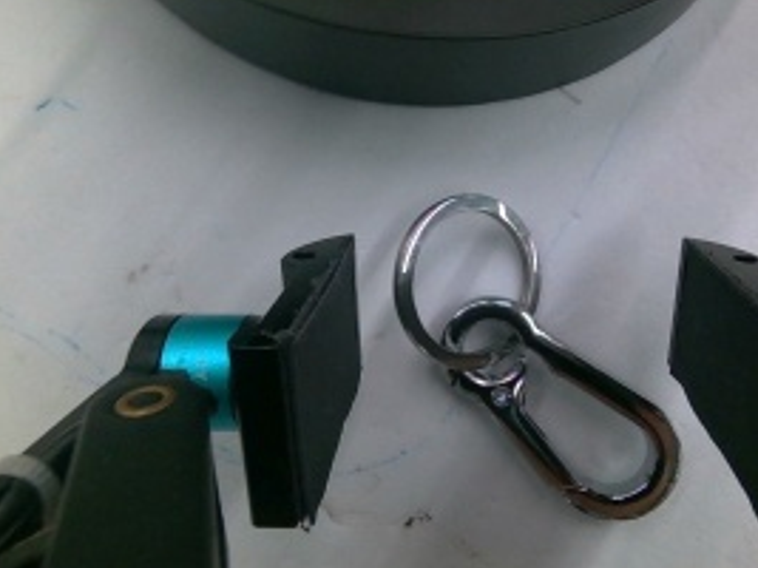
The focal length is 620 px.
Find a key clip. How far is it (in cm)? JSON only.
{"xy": [489, 370], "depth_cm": 11.1}
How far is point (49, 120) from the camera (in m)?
0.111
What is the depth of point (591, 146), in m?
0.121
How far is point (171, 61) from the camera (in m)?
0.114
